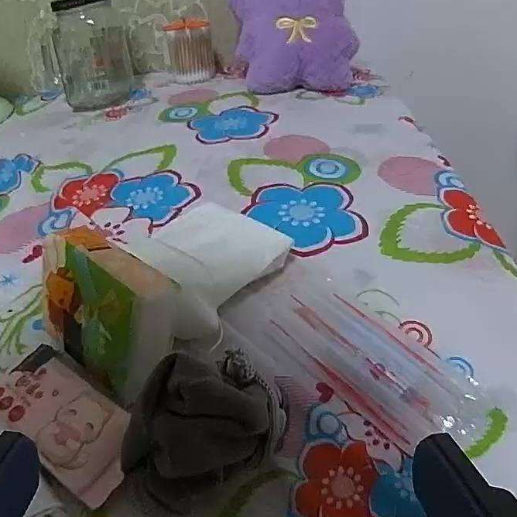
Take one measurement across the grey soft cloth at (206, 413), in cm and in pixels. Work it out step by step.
Physical size ≈ 5.6 cm
Edges: (124, 469), (260, 377)
Apparent size = √((260 - 124)² + (469 - 377)²) = 164 px
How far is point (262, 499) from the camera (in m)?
0.16
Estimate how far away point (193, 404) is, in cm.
13.6
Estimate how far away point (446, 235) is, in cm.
27.0
